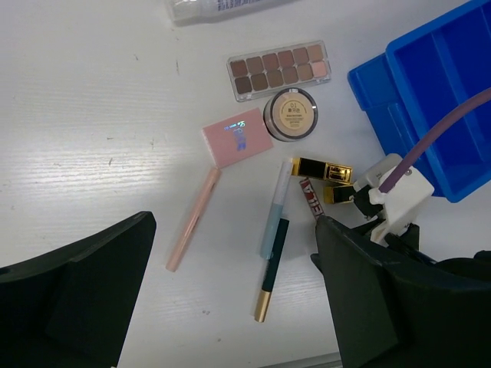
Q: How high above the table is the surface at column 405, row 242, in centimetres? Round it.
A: It's 13 centimeters up.
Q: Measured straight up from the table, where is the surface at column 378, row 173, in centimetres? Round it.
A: It's 16 centimeters up.
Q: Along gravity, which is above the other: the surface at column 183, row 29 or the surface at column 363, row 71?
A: It's the surface at column 363, row 71.
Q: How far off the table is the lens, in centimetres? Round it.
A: It's 36 centimeters up.
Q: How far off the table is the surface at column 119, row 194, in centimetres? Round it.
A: It's 0 centimeters up.
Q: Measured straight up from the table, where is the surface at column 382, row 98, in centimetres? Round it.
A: It's 4 centimeters up.
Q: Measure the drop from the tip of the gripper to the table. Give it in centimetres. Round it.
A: The drop is 22 centimeters.
